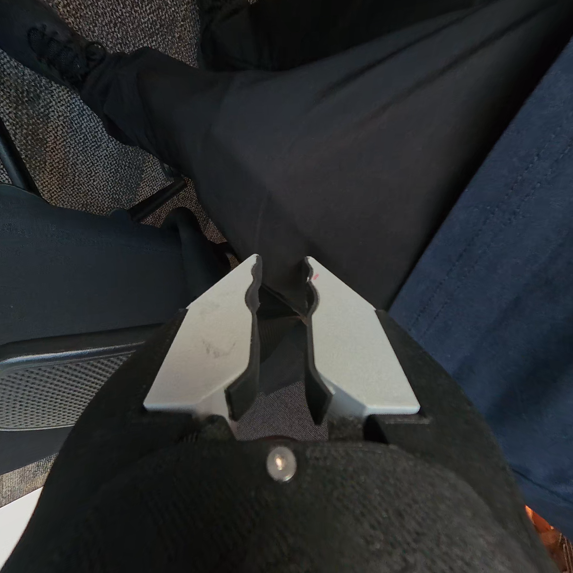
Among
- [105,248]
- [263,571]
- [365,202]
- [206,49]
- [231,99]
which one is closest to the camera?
[263,571]

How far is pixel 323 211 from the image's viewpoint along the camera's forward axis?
15.4 centimetres

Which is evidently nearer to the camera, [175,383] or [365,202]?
[175,383]

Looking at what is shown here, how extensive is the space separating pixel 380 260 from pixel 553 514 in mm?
160

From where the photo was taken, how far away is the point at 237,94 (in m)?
0.202

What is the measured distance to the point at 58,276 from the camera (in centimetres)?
28.7

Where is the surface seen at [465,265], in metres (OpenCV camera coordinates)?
(0.081, -0.010, 0.118)

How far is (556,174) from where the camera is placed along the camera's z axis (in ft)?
0.305

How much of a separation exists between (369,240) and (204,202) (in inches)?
6.86

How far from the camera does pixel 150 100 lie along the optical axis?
1.069 ft

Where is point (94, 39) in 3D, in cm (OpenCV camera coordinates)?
(-38.2, -49.1, 50.3)

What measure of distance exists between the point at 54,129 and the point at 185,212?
43.6cm

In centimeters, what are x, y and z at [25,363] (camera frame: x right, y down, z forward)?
(-12.6, 3.7, 12.4)

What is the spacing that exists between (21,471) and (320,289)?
5.877ft

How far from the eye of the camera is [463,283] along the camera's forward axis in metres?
0.120

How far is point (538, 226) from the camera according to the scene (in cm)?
10.0

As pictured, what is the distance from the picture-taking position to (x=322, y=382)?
0.070 meters

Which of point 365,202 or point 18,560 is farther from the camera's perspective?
point 365,202

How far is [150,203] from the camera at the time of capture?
65.1 centimetres

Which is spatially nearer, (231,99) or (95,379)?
(95,379)

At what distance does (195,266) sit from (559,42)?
1.036 feet

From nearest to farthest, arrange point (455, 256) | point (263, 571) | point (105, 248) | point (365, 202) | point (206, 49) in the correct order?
point (263, 571), point (455, 256), point (365, 202), point (105, 248), point (206, 49)

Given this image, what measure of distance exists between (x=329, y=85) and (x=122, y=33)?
656mm
